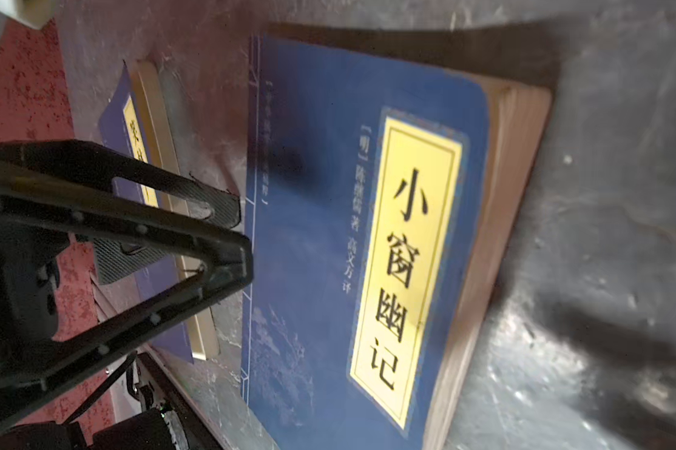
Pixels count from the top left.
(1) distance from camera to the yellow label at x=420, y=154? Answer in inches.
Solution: 4.4in
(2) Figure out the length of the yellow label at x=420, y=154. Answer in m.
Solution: 0.089m
